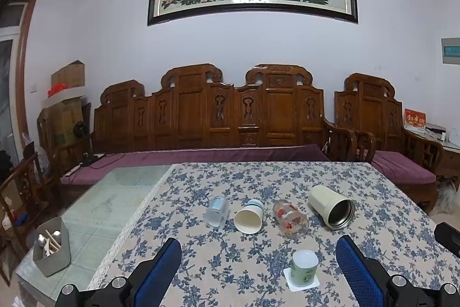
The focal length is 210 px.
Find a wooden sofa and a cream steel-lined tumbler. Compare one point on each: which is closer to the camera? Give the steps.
Wooden sofa: at (209, 115), depth ≈ 152.6 cm
Cream steel-lined tumbler: at (331, 206), depth ≈ 49.0 cm
Depths: 49.0 < 152.6
Closer: cream steel-lined tumbler
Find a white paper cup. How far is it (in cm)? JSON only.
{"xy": [248, 216], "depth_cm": 50.3}
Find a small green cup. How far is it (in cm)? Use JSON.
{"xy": [304, 267], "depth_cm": 34.1}
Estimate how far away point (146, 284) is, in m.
0.070
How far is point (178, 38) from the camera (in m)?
1.319
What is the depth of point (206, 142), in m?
1.566
